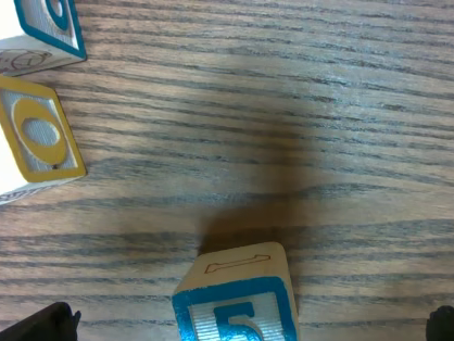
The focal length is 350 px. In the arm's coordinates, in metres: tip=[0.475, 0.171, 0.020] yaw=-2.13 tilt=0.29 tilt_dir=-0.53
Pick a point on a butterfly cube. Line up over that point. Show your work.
Butterfly cube: at (11, 37)
Where the gripper would land: (260, 323)
Offset right in the picture ≈ -0.060 m
Offset up in the picture ≈ 0.072 m
Picture right, in the arm's axes = (cos(yaw), sin(yaw)) = (cos(-2.13), sin(-2.13)) = (-0.531, -0.848)
Picture up, in the arm's axes = (-sin(yaw), cos(yaw)) = (0.848, -0.531)
Move = offset right × picture right + offset up × picture up = -0.060 × (-0.531, -0.848) + 0.072 × (0.848, -0.531) = (0.093, 0.013) m
Goal = tip + move = (0.475, 0.171) + (0.093, 0.013) = (0.568, 0.184) m
Distance to move = √(0.093² + 0.013²) = 0.094 m
Lined up already (within 0.02 m)? 0.094 ≥ 0.02, so no
